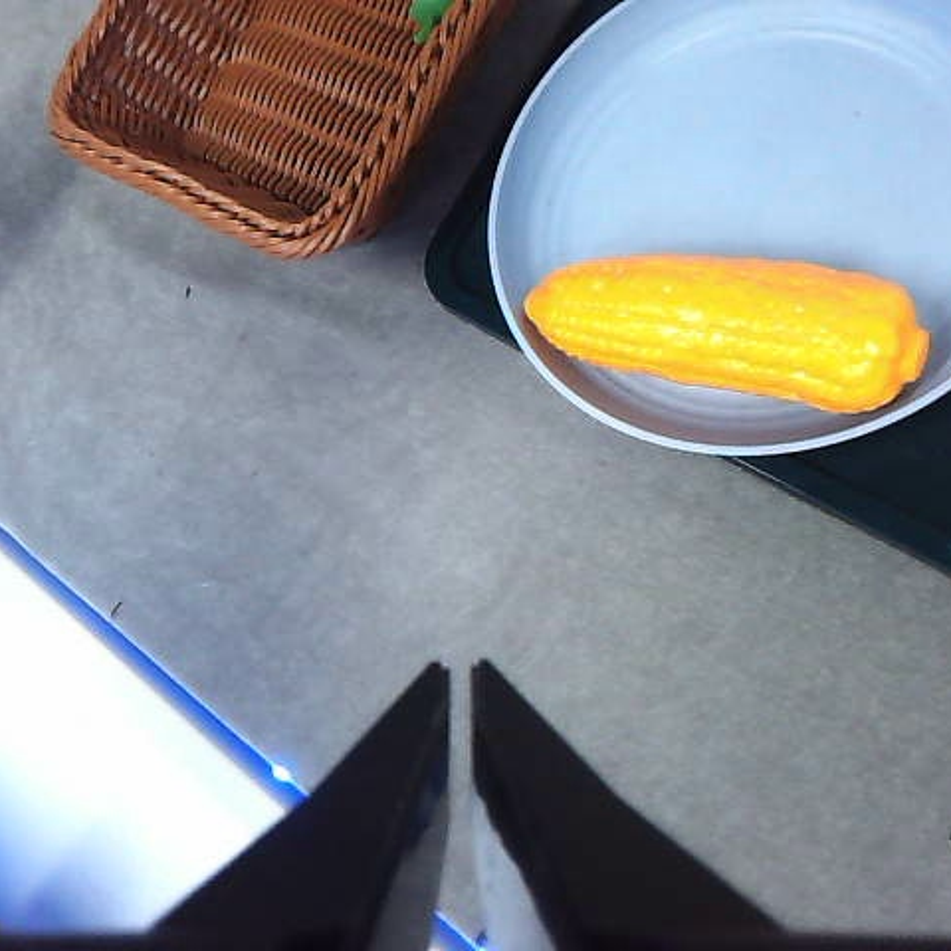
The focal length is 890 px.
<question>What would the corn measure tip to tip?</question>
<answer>0.129 m</answer>
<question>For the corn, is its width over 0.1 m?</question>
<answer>No</answer>
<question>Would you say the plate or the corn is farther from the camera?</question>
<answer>The plate</answer>
